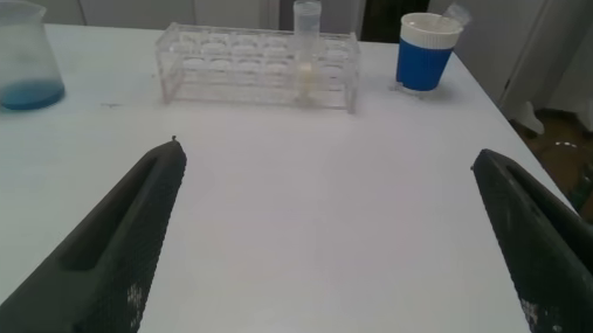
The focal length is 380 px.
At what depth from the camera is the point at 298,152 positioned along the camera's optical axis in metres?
0.409

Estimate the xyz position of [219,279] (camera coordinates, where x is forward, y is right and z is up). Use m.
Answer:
(0.285, -0.058, -0.086)

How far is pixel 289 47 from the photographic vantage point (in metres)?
0.478

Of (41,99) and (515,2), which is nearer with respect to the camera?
(41,99)

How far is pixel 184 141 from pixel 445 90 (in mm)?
363

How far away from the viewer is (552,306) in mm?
80

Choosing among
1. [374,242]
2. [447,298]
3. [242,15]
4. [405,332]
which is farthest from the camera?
[242,15]

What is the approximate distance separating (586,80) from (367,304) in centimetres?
201.0

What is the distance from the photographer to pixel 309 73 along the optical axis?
17.89 inches

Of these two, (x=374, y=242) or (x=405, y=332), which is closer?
(x=405, y=332)

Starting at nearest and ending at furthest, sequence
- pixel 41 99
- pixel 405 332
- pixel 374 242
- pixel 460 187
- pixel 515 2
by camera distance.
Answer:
pixel 405 332 → pixel 374 242 → pixel 460 187 → pixel 41 99 → pixel 515 2

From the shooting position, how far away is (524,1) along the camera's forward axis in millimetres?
1373

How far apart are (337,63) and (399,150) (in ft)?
0.447

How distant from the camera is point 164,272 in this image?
28.7 cm

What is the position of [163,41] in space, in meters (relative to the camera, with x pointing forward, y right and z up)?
(0.449, -0.157, 0.147)

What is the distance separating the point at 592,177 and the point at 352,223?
3.351 ft

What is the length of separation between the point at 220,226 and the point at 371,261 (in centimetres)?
13.0

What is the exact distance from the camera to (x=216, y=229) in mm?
321

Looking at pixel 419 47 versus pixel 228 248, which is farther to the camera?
pixel 419 47

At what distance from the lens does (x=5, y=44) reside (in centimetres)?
39.8

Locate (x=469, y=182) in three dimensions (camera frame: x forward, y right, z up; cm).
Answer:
(38.2, 17.5, -1.7)

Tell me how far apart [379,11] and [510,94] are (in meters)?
1.394

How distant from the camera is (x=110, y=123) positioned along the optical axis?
436mm
